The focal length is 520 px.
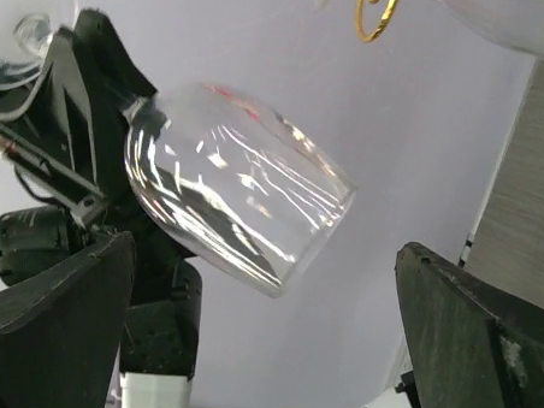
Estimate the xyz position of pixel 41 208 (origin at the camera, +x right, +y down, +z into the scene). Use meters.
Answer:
(-0.160, 0.003, 0.360)

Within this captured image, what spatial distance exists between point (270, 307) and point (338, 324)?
0.113m

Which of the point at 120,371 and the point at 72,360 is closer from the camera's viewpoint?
the point at 72,360

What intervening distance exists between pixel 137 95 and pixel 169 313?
0.182 meters

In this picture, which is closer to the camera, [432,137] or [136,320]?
[136,320]

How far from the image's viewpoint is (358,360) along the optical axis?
0.830 metres

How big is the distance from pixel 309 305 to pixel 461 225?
25.3 cm

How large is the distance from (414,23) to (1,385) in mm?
726

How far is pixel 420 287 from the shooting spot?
125mm

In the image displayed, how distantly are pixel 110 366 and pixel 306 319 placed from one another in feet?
2.254

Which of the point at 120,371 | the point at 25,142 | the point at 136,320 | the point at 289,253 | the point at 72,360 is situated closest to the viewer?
the point at 72,360

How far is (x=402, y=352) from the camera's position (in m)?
0.823

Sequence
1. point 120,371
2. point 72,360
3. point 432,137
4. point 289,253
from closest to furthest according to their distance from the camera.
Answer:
point 72,360
point 289,253
point 120,371
point 432,137

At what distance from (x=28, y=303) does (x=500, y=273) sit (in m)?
0.642

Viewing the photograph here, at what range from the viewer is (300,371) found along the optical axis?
81.9 centimetres

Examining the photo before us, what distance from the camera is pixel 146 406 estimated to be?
40.9 cm

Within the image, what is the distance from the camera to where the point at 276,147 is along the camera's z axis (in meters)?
0.199

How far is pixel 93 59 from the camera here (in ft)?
0.715

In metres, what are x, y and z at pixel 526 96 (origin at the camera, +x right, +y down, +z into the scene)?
(0.329, -0.138, 0.666)

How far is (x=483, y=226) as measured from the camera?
0.696m

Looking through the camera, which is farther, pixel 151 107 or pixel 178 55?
pixel 178 55

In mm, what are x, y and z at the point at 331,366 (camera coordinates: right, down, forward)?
(94, 256, 826)

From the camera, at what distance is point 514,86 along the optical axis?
69.7 cm
